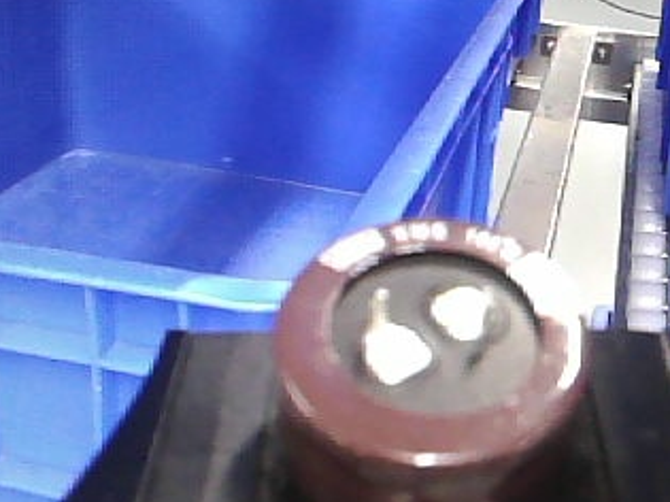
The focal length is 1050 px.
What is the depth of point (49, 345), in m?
0.29
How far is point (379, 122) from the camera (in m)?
0.69
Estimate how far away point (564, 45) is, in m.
1.10
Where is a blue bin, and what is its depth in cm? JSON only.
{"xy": [49, 149], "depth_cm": 71.1}
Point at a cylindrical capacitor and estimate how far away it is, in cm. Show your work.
Pixel: (428, 341)
Edge pixels: (286, 443), (566, 443)
Apparent size = 566 - 286 = 280 px
True size ≈ 2.4 cm
Depth = focal length × true size / apparent size = 1050 × 2.4 / 280 = 9.0 cm
